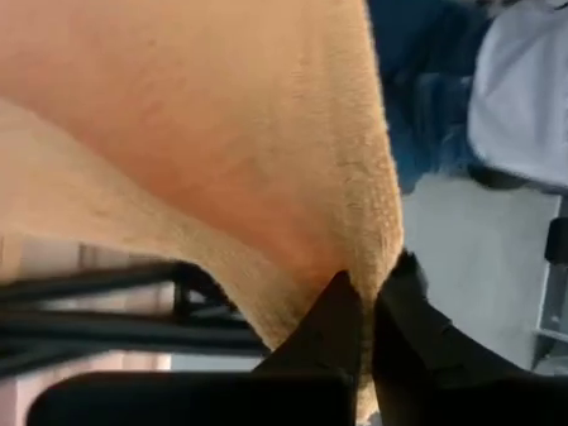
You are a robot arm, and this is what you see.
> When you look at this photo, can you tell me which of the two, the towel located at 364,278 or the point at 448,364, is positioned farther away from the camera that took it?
My answer is the towel located at 364,278.
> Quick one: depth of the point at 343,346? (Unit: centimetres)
Looks like 6.4 centimetres.
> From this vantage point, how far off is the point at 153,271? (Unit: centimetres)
41.8 centimetres from the camera.
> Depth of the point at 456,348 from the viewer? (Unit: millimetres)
The point at 456,348 sits about 61 millimetres away.
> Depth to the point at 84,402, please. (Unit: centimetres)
3.6 centimetres from the camera.
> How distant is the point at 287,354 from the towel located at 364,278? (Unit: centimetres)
Around 3.5 centimetres.
